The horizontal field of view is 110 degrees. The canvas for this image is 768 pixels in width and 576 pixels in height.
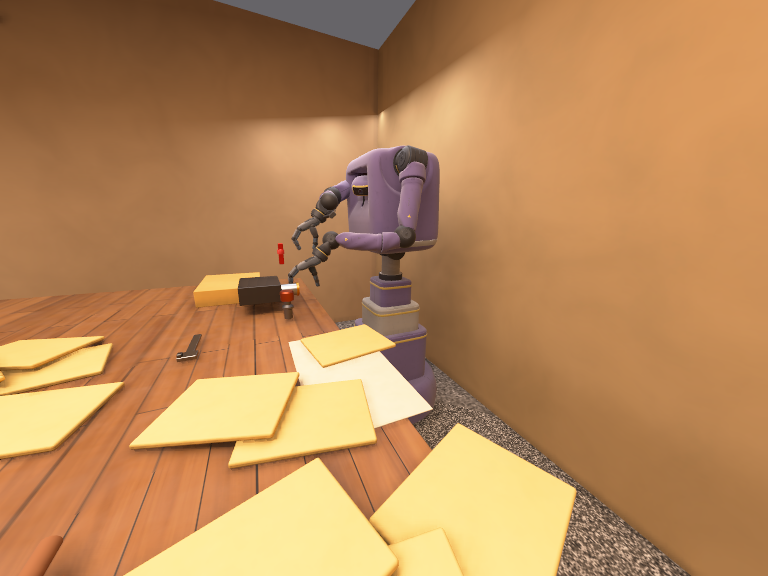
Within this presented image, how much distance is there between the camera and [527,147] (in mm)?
1205

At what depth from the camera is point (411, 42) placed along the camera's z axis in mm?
1927

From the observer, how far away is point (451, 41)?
1569mm

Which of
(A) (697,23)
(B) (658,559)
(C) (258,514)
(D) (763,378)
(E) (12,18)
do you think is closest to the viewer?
(C) (258,514)

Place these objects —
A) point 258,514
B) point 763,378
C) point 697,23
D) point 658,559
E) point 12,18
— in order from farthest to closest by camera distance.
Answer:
point 12,18
point 658,559
point 697,23
point 763,378
point 258,514

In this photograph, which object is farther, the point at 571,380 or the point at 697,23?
the point at 571,380

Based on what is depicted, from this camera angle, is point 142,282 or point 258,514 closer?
point 258,514

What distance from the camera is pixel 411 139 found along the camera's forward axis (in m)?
2.04

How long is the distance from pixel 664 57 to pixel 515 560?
1283mm

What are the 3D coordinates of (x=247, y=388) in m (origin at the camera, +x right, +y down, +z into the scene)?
(-0.248, 0.183, 0.492)

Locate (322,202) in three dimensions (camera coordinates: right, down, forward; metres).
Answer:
(-0.242, -0.336, 1.064)

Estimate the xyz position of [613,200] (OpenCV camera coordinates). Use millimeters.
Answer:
(794, -303, 936)

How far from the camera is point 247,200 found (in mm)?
2231

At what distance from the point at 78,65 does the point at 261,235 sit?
55.64 inches

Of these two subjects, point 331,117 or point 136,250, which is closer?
point 136,250

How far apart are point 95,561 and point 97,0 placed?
2.86m

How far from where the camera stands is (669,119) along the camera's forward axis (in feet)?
2.61

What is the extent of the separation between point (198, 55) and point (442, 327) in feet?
8.42

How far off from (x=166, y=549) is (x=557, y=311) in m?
1.31

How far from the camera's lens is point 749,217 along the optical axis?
2.241 feet

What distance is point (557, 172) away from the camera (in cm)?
109.7

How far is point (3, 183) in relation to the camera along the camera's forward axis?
166.4 cm

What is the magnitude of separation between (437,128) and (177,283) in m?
2.27
